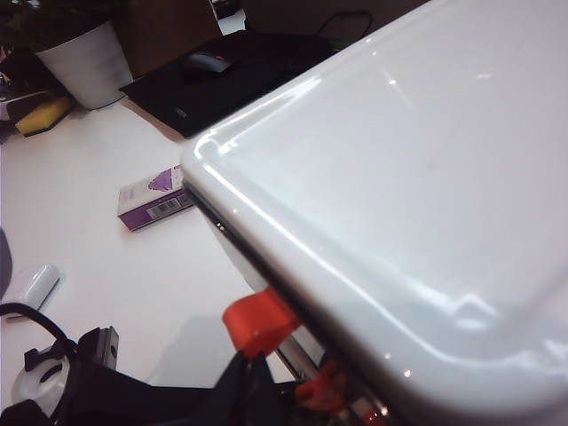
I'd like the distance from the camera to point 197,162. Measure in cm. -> 13.0cm.
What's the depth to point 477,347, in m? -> 0.069m.
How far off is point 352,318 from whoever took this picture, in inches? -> 3.0in.
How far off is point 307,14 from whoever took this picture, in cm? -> 62.5cm.
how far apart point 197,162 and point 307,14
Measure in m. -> 0.576m.
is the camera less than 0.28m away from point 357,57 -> Yes.
